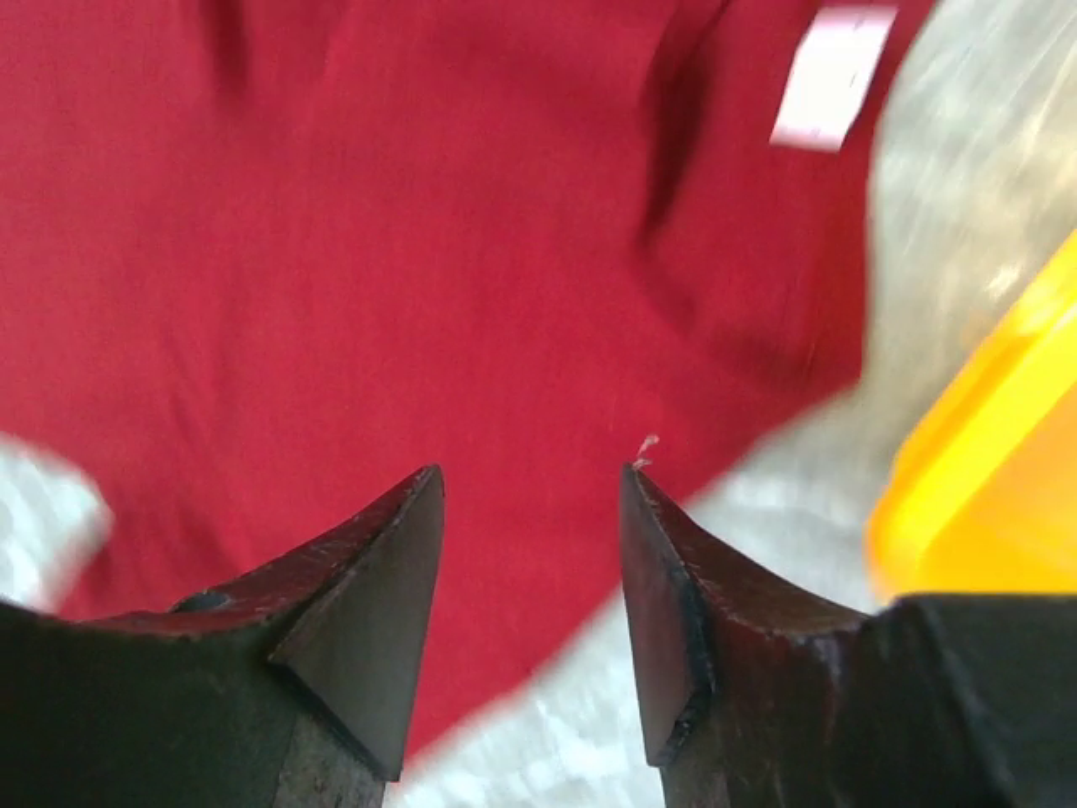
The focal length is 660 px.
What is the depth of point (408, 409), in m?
0.25
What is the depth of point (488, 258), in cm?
22.1
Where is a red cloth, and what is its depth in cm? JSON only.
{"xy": [334, 244], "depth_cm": 23.9}
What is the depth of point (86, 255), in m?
0.27
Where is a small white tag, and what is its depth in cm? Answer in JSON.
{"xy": [838, 51], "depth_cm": 17.5}
